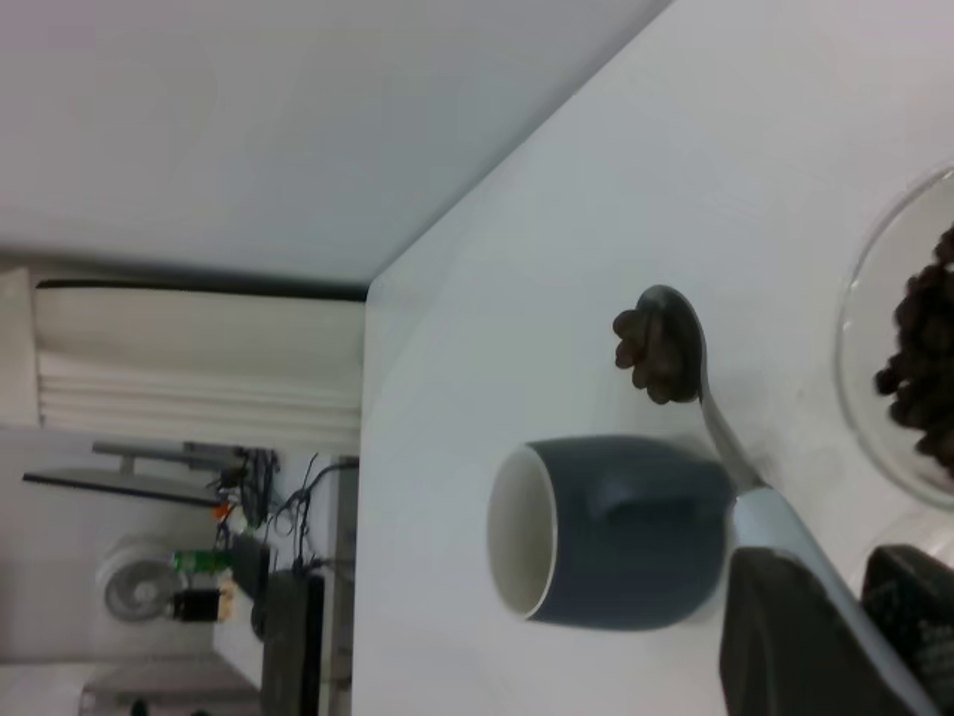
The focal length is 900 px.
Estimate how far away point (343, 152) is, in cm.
69.4
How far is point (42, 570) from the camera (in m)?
2.641
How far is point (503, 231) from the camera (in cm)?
67.3
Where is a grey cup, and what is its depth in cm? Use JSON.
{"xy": [607, 537], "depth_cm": 37.8}
